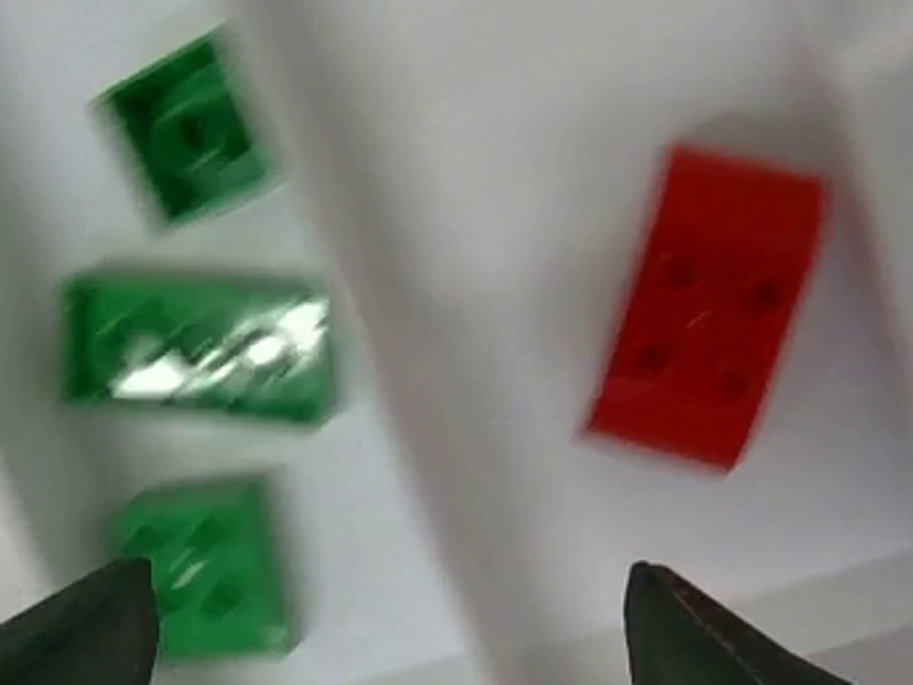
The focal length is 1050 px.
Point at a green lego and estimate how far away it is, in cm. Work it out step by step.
Pixel: (229, 343)
Endpoints: (64, 339), (330, 353)
Span in the image = √((330 - 64)² + (353 - 339)²) = 266 px
True span ≈ 6.6 cm
Distance = focal length × true span / span in the image = 1050 × 6.6 / 266 = 26.1 cm
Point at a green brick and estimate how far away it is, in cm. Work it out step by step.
Pixel: (205, 534)
Endpoints: (185, 486), (220, 658)
Span in the image = √((220 - 185)² + (658 - 486)²) = 176 px
True span ≈ 4.4 cm
Distance = focal length × true span / span in the image = 1050 × 4.4 / 176 = 26.2 cm
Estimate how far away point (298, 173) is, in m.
0.23
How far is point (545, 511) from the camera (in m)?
0.25
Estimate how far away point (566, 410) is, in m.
0.24
